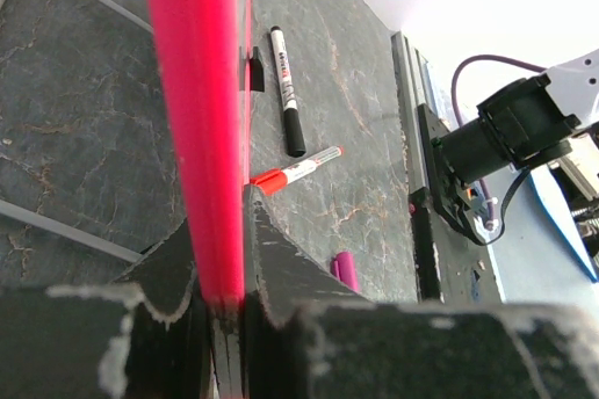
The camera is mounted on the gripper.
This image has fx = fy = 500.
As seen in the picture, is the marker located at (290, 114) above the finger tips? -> Yes.
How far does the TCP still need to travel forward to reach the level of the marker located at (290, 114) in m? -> Ignoring sideways offset, the marker located at (290, 114) is ahead of the fingertips along the approach axis by 0.173 m.
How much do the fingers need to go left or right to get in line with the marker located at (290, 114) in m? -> To line the gripper up with the marker located at (290, 114), it needs to move 0.044 m right.
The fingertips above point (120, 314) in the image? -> Yes.
